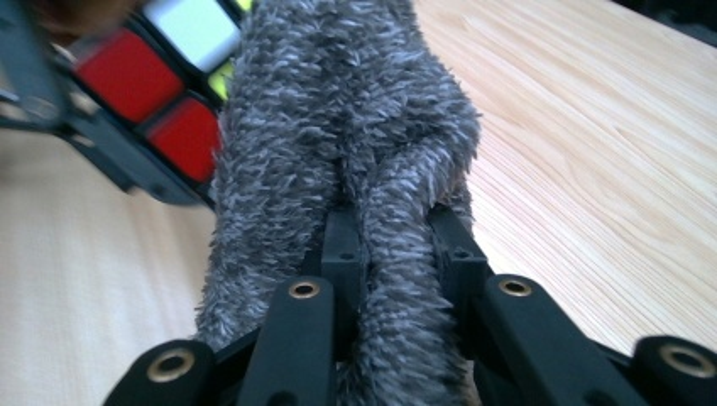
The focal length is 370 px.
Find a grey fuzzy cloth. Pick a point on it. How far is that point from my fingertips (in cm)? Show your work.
Where the fingertips would meet: at (386, 231), depth ≈ 11.2 cm
Grey fuzzy cloth: at (349, 117), depth ≈ 9.1 cm
Ahead = object depth − fingertip depth = 9.1 − 11.2 = -2.1 cm
Right of the fingertips ≈ -1.1 cm
Down from the fingertips ≈ -3.0 cm
Distance = √(ahead² + right² + down²) = √((-2.1)² + (-1.1)² + (-3.0)²) = 3.8 cm
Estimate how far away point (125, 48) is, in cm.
10.4
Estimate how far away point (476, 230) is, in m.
0.222
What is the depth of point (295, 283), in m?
0.071
